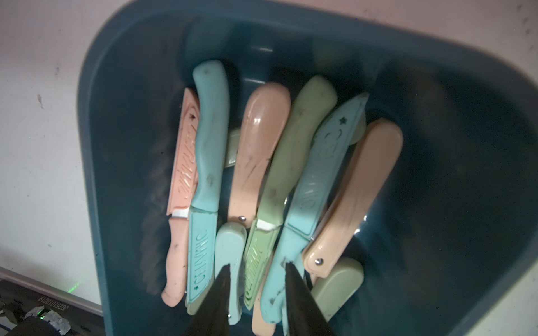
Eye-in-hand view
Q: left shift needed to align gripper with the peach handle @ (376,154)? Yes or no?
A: No
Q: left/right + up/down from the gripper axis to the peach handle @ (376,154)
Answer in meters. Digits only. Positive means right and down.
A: 0.063, -0.047
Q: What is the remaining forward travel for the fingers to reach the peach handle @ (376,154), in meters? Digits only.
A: 0.035
